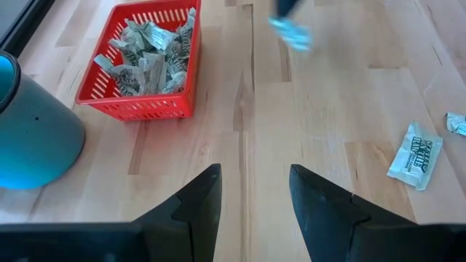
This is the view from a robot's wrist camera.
(1) If a plan requires the crinkled green-and-white wrapper at pixel (x=411, y=167) to be left of the gripper in the camera view, is that requirement met? Answer in JSON.
Solution: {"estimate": "no"}
(2) A hand reaching in from which edge of the photo is more likely to knock the crinkled green-and-white wrapper at pixel (x=411, y=167), right or left? Answer in JSON.
Solution: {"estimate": "right"}
